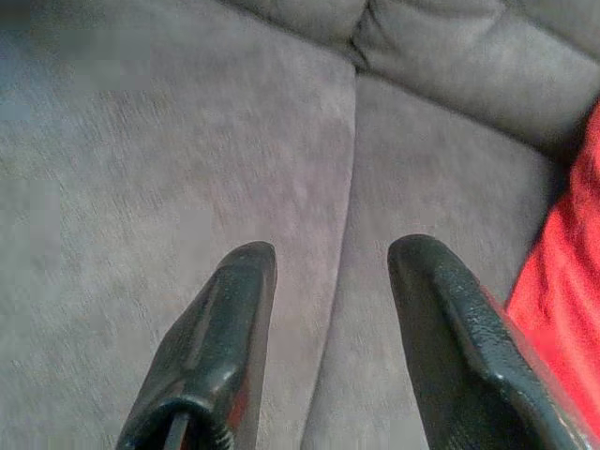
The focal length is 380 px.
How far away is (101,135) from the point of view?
26.5 centimetres

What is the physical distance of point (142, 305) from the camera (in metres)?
0.237

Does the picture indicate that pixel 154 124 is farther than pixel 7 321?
Yes

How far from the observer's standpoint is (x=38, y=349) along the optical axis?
212 millimetres

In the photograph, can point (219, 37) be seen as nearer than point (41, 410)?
No

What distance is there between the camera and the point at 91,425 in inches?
8.57

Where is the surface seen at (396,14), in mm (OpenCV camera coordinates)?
(117, -246, 457)

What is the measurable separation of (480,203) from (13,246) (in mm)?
412

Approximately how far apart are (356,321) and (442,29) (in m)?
0.369

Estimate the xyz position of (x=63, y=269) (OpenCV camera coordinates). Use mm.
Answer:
(-142, 32, 225)

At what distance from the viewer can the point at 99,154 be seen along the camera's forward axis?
259 mm

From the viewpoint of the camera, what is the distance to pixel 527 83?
0.480 metres

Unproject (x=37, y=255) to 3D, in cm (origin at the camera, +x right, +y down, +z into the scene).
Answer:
(-15.6, 2.3, 22.2)

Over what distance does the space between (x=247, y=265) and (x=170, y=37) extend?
327mm

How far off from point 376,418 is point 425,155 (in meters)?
0.275

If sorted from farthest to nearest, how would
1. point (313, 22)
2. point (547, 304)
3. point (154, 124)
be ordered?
point (313, 22)
point (547, 304)
point (154, 124)

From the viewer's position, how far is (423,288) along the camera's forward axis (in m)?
0.074

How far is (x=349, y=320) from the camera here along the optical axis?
0.309 meters

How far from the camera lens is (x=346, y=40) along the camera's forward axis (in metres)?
0.487

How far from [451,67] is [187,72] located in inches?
13.12

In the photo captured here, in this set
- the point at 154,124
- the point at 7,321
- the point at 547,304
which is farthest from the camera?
the point at 547,304

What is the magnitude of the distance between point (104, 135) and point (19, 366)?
6.03 inches

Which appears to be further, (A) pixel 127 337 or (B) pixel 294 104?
(B) pixel 294 104
